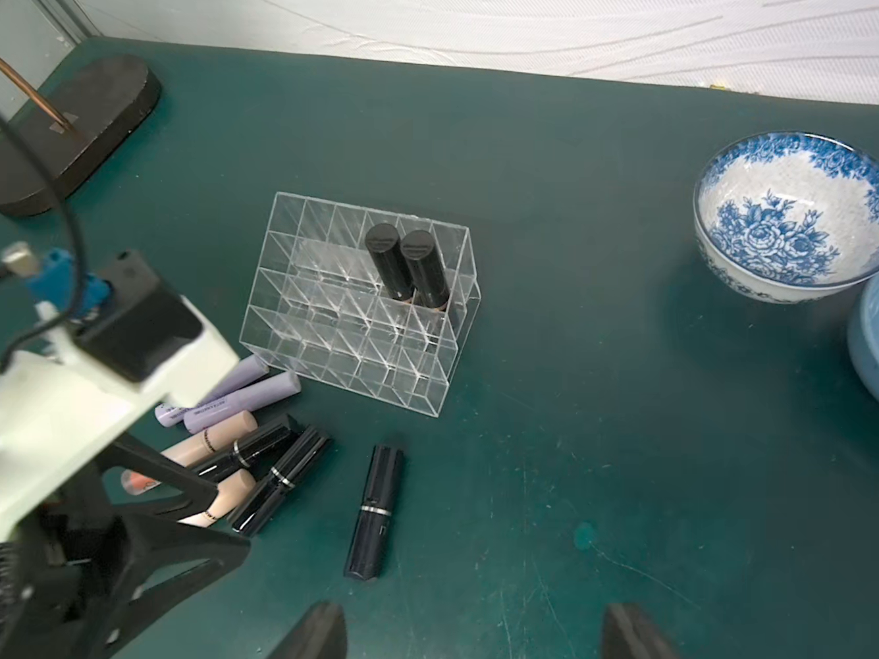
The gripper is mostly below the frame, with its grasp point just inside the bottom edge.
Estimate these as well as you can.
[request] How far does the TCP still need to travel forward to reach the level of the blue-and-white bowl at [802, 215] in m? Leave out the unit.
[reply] 0.268
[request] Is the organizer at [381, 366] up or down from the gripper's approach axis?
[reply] down
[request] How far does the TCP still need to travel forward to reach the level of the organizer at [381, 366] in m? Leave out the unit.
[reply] 0.240
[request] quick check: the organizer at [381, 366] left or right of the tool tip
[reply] left
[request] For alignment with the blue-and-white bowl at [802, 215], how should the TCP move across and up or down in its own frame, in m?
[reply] right 0.238 / up 0.044
